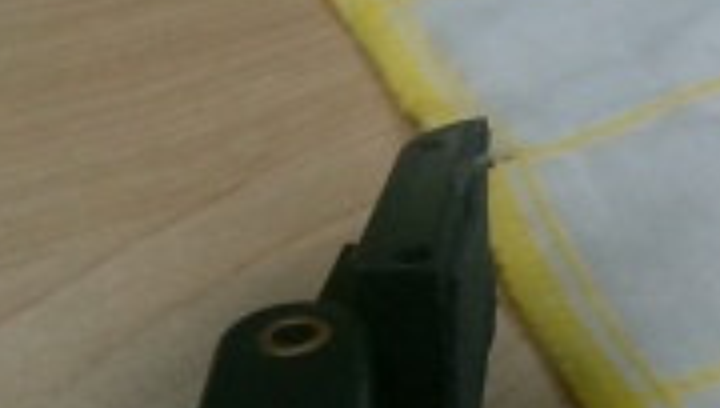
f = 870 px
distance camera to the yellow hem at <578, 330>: 13.5 cm.
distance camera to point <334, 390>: 6.5 cm.
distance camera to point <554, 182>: 15.1 cm.
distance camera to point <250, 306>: 13.8 cm.
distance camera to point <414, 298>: 7.2 cm.
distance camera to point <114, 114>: 15.7 cm.
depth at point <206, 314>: 13.7 cm.
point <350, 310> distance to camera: 7.6 cm.
